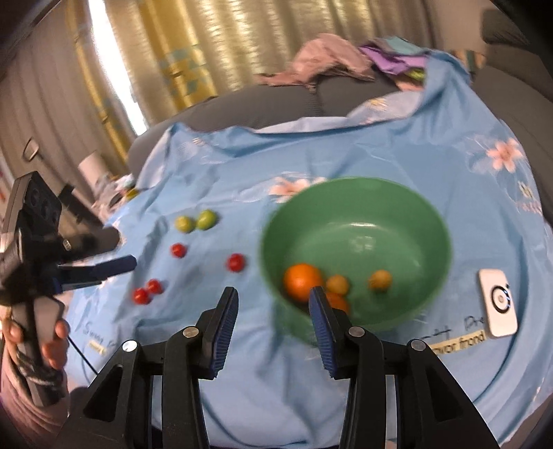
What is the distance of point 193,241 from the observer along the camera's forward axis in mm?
397

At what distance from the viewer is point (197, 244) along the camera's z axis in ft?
1.265

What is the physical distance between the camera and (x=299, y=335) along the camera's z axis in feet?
0.677

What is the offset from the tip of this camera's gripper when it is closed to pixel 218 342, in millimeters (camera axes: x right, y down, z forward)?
(-23, 4, -55)

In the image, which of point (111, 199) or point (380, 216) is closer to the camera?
point (380, 216)

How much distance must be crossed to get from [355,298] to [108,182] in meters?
0.998

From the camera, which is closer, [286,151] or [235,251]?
[235,251]

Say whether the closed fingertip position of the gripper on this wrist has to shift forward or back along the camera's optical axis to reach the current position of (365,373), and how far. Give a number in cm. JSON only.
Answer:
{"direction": "back", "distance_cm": 7.5}

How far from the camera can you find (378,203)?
263 mm

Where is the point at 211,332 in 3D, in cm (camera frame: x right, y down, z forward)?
(-2.6, 3.8, 7.6)

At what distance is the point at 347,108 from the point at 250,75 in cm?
62.7

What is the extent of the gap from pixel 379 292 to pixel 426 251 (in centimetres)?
7.5

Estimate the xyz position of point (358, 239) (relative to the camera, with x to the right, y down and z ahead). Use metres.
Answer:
(0.115, 0.003, 0.280)

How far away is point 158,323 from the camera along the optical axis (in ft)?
0.855

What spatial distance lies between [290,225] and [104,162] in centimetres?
145.1

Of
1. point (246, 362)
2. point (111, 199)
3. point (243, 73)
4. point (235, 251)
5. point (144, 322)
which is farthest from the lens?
point (243, 73)

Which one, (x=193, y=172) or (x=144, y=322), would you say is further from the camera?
(x=193, y=172)

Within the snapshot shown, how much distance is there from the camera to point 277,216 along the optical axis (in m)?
0.259

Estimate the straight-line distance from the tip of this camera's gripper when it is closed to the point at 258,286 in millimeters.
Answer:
127

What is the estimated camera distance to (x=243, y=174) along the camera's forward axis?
1.713 feet

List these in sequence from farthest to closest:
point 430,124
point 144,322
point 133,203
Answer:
point 133,203 → point 430,124 → point 144,322

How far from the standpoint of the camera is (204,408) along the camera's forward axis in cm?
17.3

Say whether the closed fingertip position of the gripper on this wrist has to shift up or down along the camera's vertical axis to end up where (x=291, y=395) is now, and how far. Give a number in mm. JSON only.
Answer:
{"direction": "down", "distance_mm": 117}

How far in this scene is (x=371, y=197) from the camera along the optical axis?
266mm

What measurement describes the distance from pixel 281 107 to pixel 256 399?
700mm

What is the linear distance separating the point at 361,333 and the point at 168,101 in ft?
4.305

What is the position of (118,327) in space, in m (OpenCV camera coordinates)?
(-0.245, 0.141, 0.243)
